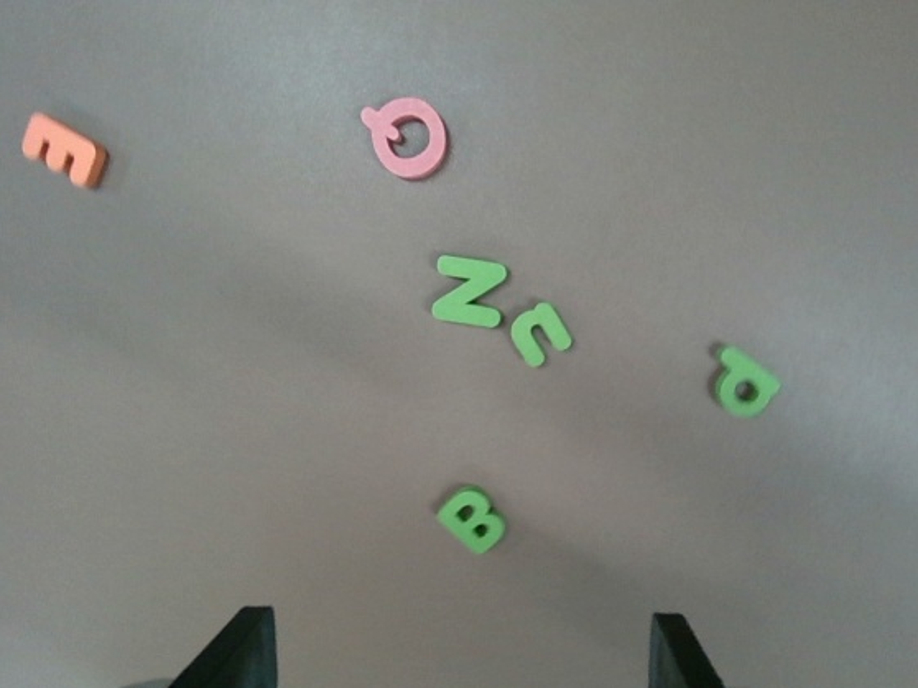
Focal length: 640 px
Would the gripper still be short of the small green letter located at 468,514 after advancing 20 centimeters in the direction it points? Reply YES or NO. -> NO
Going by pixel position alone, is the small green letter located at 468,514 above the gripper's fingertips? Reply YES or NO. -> YES
